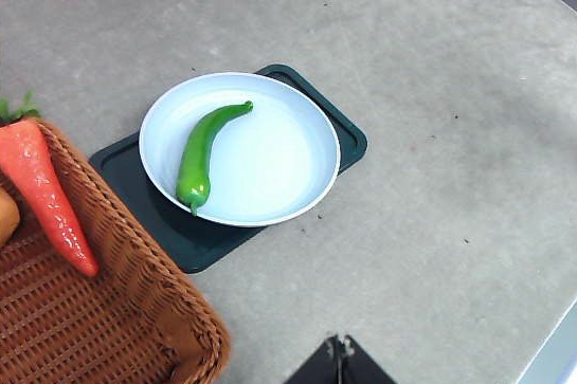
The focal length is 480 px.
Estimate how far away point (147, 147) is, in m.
0.47
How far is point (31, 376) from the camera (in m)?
0.36
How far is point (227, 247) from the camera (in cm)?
45.8
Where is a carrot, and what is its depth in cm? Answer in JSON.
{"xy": [20, 148], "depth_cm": 39.0}
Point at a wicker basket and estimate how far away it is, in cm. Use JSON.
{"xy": [103, 354], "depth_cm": 38.4}
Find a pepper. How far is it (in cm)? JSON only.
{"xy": [192, 190], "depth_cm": 43.9}
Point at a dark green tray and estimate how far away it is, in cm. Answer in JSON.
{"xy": [192, 240], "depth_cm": 45.2}
